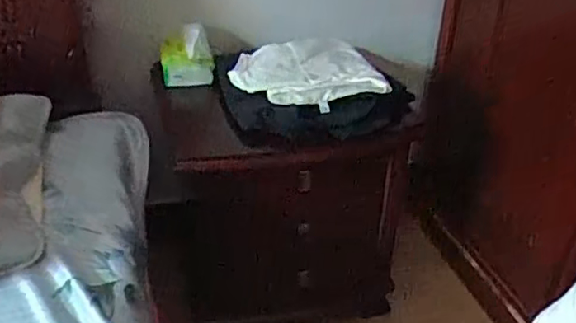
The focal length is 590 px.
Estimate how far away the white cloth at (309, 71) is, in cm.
114.9
